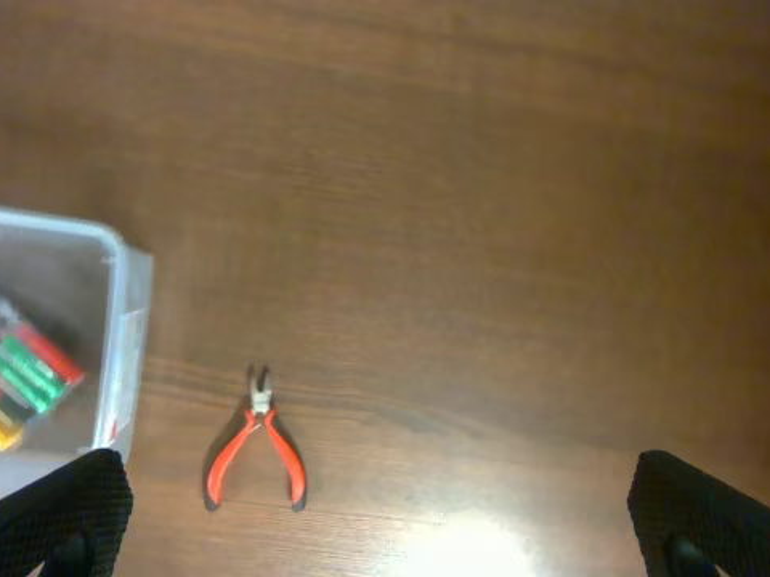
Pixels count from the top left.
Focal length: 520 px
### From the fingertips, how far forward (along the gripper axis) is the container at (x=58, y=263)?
28.2 centimeters

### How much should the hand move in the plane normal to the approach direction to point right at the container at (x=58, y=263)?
left by 23.8 centimeters, down by 7.2 centimeters

